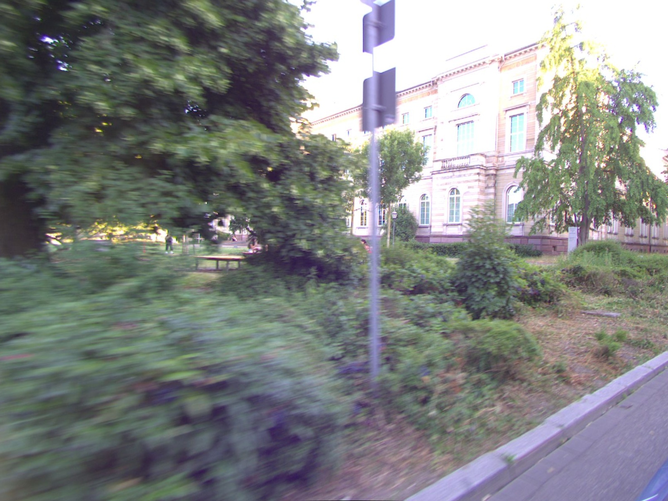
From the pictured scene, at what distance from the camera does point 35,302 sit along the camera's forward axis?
11.1 feet

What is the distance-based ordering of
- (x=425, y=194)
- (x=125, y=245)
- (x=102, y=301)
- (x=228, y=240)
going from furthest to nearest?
(x=425, y=194)
(x=228, y=240)
(x=125, y=245)
(x=102, y=301)

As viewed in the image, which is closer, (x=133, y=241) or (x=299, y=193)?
(x=133, y=241)

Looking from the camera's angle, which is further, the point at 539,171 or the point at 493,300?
the point at 539,171

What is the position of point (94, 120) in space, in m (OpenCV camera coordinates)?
(-2.62, -1.37, 4.65)

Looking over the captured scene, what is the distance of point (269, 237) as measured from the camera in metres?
6.01

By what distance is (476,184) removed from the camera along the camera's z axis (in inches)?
1467

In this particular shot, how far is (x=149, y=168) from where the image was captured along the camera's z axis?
538 centimetres

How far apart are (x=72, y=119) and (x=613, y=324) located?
8.40 metres

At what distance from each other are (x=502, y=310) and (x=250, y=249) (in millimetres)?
4339

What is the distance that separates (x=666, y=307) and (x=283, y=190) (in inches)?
329

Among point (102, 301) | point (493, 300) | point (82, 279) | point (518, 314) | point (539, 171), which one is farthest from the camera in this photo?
point (539, 171)

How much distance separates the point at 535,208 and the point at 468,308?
25225 mm

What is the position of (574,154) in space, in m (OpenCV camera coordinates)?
(15.89, -6.10, 26.58)

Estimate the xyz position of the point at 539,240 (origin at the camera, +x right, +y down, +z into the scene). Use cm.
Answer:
(1740, -81, 3431)

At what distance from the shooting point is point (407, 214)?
43575mm

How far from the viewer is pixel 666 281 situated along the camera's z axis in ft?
37.0

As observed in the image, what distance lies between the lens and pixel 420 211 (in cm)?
4499

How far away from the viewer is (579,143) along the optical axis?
2695 centimetres

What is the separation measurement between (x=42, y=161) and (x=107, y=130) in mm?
731

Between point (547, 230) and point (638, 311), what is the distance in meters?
29.7

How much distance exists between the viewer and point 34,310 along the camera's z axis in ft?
9.92

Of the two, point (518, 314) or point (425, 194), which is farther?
point (425, 194)
